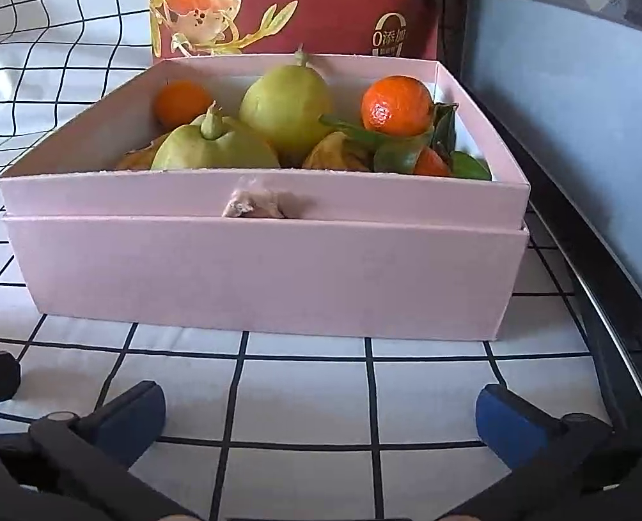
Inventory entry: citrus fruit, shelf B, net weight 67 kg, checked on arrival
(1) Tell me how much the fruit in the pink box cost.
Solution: Can't tell from the photo.
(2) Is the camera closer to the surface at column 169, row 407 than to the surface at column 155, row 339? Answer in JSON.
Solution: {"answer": true}
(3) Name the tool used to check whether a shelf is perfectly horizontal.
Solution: A spirit level.
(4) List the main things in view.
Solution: Pink box, green and orange fruit, leaves, red package, checked cloth, gripper fingers.
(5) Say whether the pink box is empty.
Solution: No, it holds fruit.
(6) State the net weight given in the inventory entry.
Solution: 67 kg
